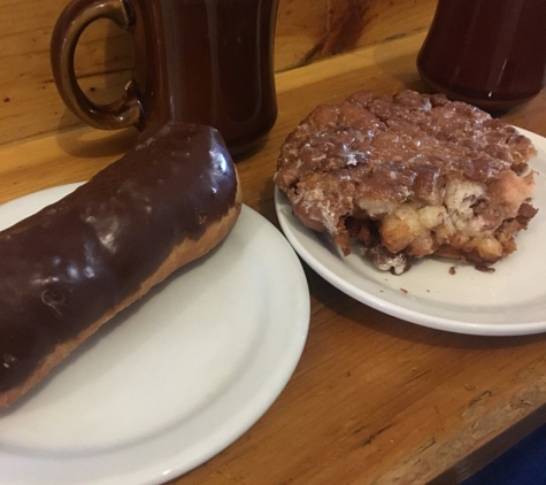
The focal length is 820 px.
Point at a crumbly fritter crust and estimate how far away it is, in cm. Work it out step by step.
Position in the image: (410, 178)
Opposite edges: (279, 160), (530, 197)
Span in pixels = √((530 − 279)² + (197 − 160)²) = 254 px
True span ≈ 12.0 cm
Depth = focal length × true span ÷ span in pixels = 820 × 12.0 ÷ 254 = 38.7 cm
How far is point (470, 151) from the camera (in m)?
0.39
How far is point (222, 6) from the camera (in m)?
0.40
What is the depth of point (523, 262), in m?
0.40
